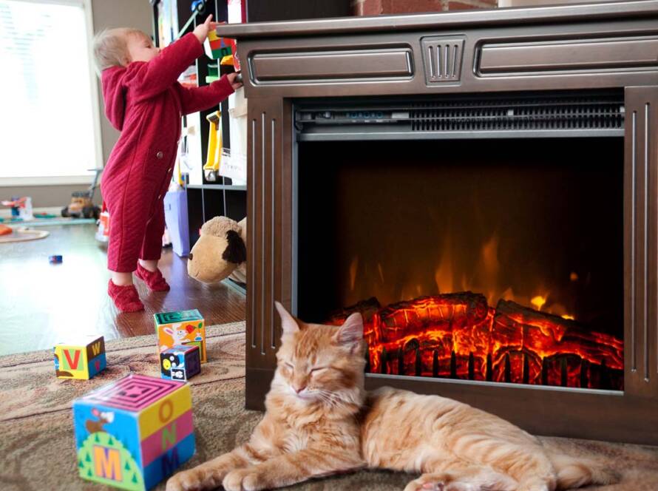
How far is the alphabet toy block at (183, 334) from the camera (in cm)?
161.0
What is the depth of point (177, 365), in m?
1.51
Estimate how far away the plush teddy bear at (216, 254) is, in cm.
235.4
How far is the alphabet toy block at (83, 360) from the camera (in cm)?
152.9
